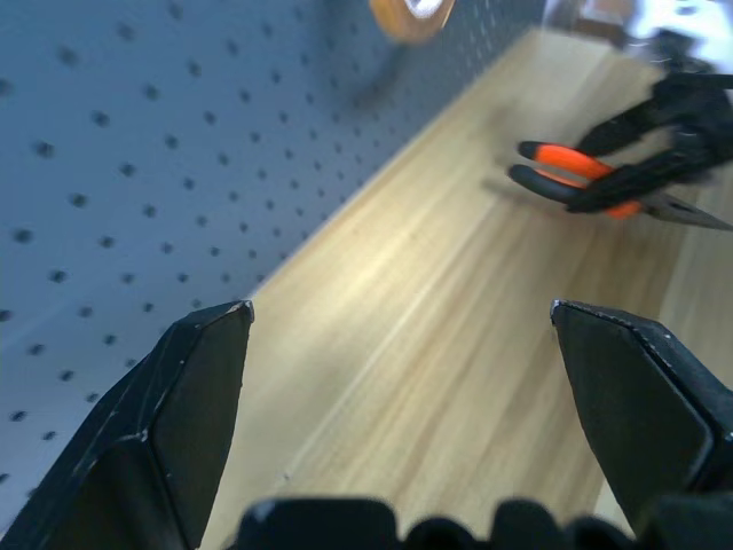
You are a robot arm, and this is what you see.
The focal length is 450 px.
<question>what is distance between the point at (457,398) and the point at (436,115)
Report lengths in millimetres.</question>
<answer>around 285 millimetres</answer>
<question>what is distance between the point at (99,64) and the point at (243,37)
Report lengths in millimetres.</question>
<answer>around 72 millimetres</answer>
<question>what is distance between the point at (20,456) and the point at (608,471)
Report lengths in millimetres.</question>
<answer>around 250 millimetres</answer>
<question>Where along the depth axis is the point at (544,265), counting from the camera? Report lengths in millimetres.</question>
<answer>around 320 millimetres</answer>
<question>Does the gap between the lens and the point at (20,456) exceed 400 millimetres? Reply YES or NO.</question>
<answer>NO</answer>
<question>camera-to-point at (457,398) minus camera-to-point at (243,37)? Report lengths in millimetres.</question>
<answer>around 44 millimetres</answer>
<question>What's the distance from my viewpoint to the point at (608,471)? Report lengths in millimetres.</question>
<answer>around 82 millimetres</answer>
